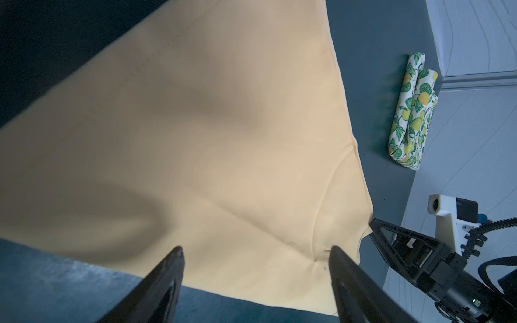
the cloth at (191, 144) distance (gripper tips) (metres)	0.078
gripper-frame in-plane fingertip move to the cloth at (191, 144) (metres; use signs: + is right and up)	(-0.042, 0.039)
